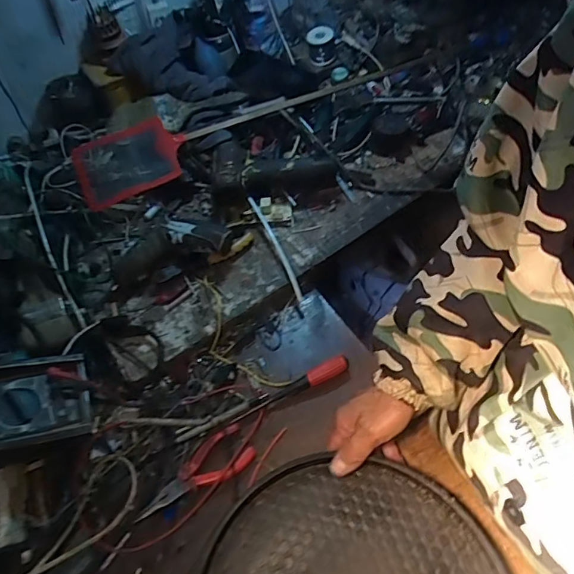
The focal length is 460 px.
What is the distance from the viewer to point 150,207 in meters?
0.748

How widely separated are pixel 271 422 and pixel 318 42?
0.734m

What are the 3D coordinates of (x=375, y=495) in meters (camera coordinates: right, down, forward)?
(0.092, 0.217, 0.490)

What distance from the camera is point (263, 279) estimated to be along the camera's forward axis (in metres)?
0.665

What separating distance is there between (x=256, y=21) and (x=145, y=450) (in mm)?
842

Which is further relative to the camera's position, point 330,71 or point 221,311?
point 330,71

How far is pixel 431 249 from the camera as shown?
1.130 metres

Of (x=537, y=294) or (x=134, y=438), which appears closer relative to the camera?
(x=537, y=294)

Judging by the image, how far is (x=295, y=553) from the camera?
46.6 cm

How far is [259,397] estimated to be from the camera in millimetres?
589

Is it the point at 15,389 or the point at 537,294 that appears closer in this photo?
the point at 537,294

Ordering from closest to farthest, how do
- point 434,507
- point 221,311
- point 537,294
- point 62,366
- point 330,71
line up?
point 537,294 → point 434,507 → point 62,366 → point 221,311 → point 330,71

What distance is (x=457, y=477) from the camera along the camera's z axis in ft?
1.748

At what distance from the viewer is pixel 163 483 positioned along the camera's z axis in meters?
0.533

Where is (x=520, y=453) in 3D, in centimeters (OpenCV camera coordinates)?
(18.5, 13.2, 37.2)

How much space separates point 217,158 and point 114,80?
0.287 meters

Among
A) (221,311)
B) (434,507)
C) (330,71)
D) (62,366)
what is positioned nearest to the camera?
(434,507)

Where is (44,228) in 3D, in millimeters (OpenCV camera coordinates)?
(-366, -88, 690)

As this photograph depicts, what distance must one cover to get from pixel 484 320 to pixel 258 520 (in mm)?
304

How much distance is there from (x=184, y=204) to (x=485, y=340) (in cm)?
51.3

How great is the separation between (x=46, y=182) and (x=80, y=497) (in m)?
0.487

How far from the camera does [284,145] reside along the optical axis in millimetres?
802

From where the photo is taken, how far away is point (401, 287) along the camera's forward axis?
1232mm
